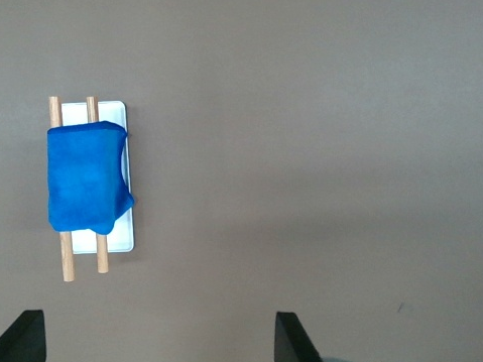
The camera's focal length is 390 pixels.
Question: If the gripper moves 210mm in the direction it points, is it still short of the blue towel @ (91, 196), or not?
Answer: yep

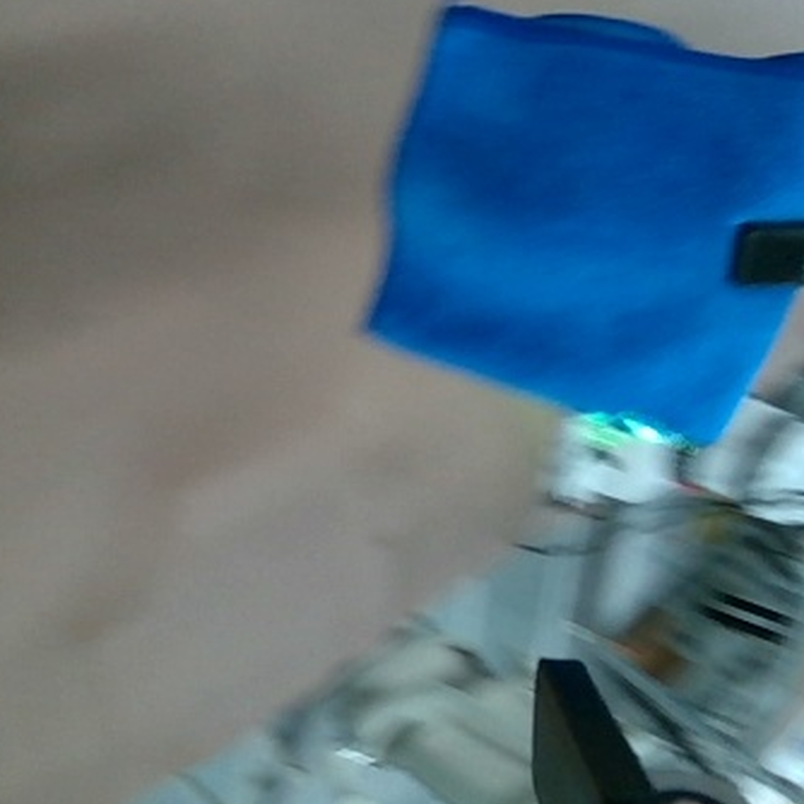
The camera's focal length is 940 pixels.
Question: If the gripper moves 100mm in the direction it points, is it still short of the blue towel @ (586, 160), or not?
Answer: yep

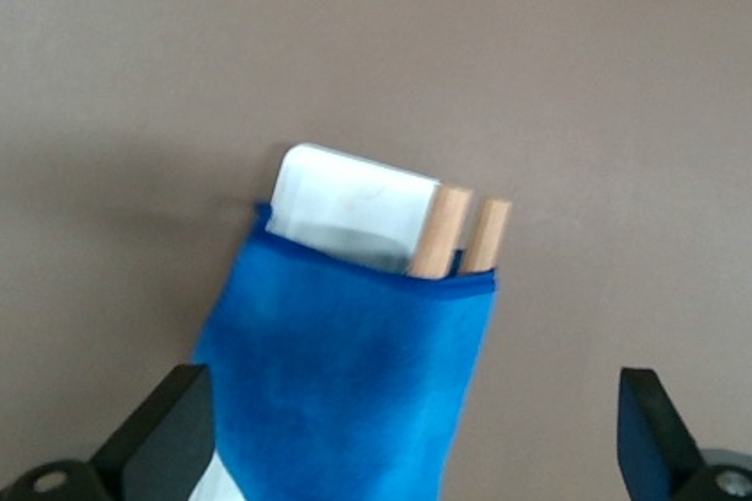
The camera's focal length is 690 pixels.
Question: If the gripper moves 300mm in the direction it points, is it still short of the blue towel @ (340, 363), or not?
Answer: nope

